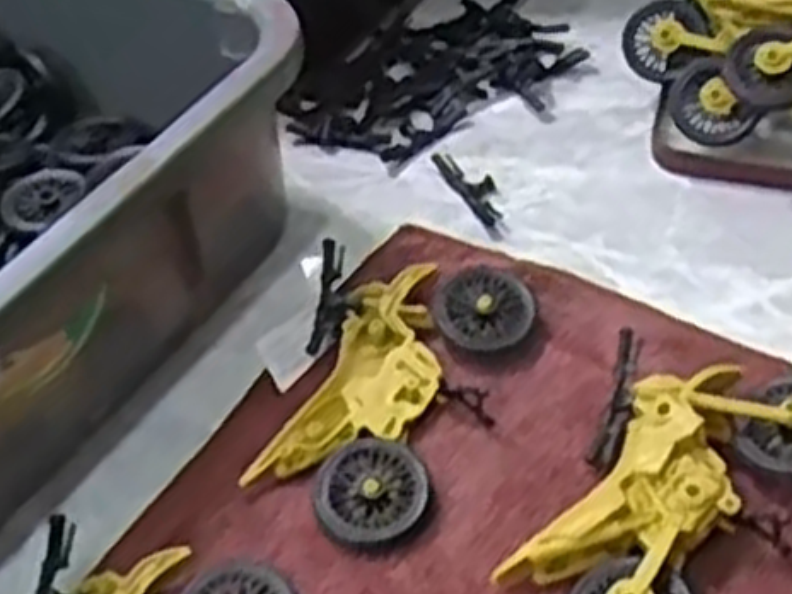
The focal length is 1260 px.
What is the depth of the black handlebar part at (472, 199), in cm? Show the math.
Endpoints: (432, 154), (500, 233)
Actual span ≈ 4.5 cm
Span in pixels = sqrt((500 - 432)^2 + (233 - 154)^2) = 104 px
Depth = focal length * actual span / span in pixels = 1260 * 4.5 / 104 = 54.5 cm
